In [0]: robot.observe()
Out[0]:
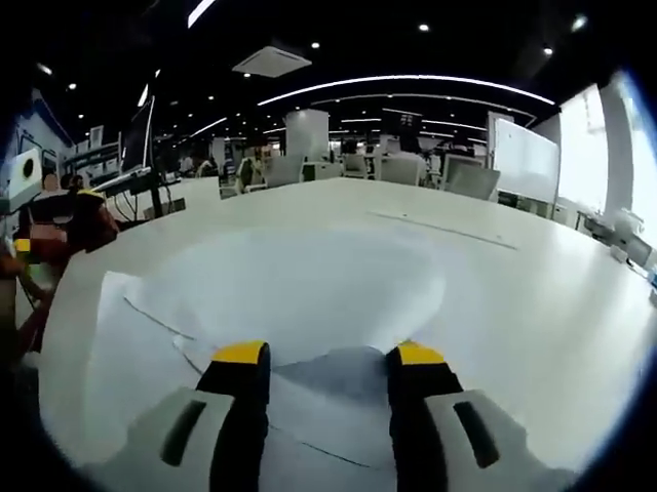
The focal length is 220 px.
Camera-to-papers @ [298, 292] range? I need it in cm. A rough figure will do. About 17 centimetres.
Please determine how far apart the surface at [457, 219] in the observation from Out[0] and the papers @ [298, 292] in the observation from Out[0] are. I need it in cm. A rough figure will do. Approximately 41 centimetres.
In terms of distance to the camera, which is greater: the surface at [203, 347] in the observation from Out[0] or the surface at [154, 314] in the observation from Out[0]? The surface at [154, 314] in the observation from Out[0] sits farther back.
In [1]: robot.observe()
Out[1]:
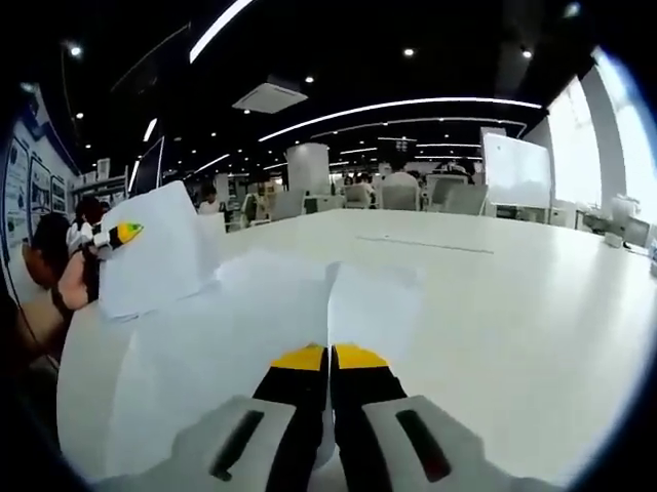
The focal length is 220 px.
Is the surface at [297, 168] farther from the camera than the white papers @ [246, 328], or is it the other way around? The surface at [297, 168], it's more distant.
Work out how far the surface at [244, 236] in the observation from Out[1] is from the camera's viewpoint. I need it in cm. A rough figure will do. Somewhere near 64 centimetres.
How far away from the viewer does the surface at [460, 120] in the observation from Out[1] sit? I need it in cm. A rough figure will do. It's about 399 centimetres away.
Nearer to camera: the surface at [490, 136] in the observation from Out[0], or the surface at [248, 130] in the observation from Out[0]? The surface at [490, 136] in the observation from Out[0].
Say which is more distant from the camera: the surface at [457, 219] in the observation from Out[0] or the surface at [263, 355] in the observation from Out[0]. The surface at [457, 219] in the observation from Out[0] is the farther one.
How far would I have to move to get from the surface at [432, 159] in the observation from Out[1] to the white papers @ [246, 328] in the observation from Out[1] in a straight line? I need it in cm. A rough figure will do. About 654 centimetres, straight-line.
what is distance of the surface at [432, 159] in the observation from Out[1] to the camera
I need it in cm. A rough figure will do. Close to 534 centimetres.
